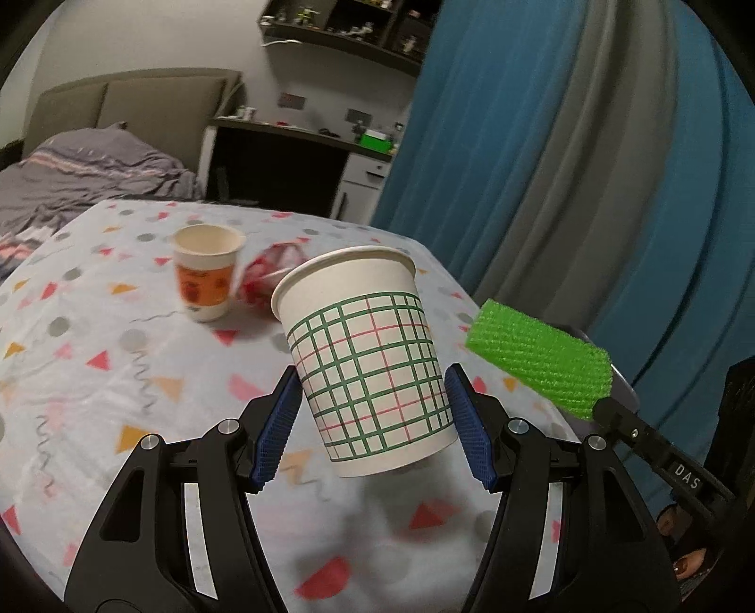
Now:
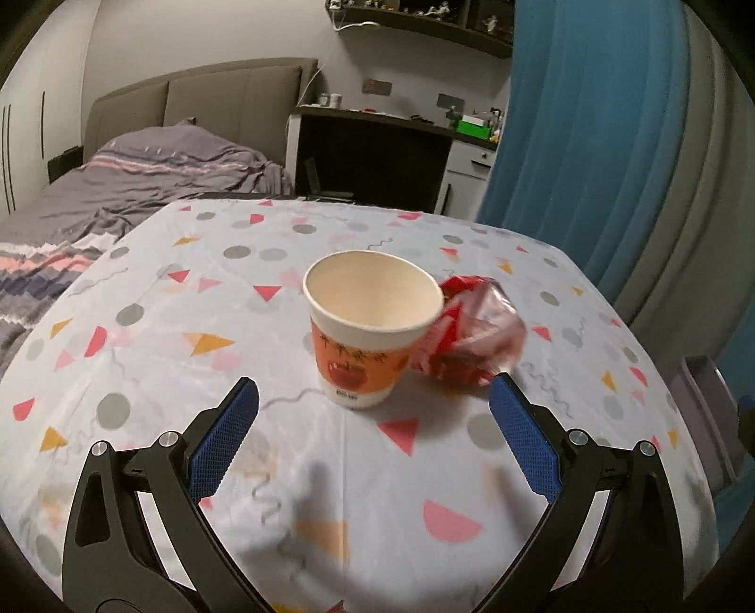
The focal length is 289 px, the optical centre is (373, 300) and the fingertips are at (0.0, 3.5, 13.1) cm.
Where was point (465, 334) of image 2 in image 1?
[267, 274]
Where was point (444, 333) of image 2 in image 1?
[256, 275]
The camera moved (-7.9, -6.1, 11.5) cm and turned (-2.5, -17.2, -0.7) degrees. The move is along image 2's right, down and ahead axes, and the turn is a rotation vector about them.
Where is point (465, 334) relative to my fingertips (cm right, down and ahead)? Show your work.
Same point in image 1: (267, 274)
Lens distortion: too large to triangulate
Depth by eye ≈ 17.7 cm
Right of the camera ≈ 5.8 cm
Down from the camera ≈ 2.1 cm
Offset = (right, down, depth) - fingertips = (5.8, 2.1, 17.7) - (0.0, 3.5, 13.1) = (5.8, -1.4, 4.6) cm
Between the fingers? no
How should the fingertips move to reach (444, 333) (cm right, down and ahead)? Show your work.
Same point in image 1: (256, 275)
Lens distortion: too large to triangulate
Depth by eye ≈ 18.0 cm
Right of the camera = (x - centre x) * depth / focal length = (444 - 373) * 18.0 / 289 = 4.4 cm
Down from the camera = (y - centre y) * depth / focal length = (333 - 300) * 18.0 / 289 = 2.1 cm
Offset = (right, down, depth) - fingertips = (4.4, 2.1, 18.0) - (0.0, 3.5, 13.1) = (4.4, -1.4, 4.9) cm
Between the fingers? no
